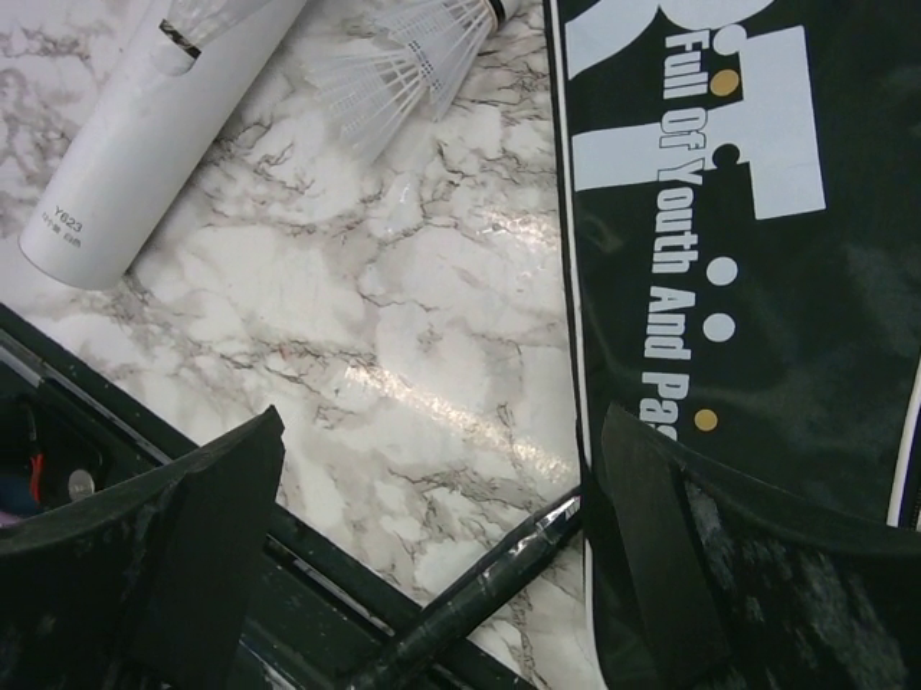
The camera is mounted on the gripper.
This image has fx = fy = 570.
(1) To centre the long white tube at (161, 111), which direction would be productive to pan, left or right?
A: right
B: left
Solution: B: left
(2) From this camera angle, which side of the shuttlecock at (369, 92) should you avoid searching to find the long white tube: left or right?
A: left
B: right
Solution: B: right
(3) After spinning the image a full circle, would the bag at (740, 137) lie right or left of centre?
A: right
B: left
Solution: A: right
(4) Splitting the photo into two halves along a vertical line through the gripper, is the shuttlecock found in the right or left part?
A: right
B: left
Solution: B: left
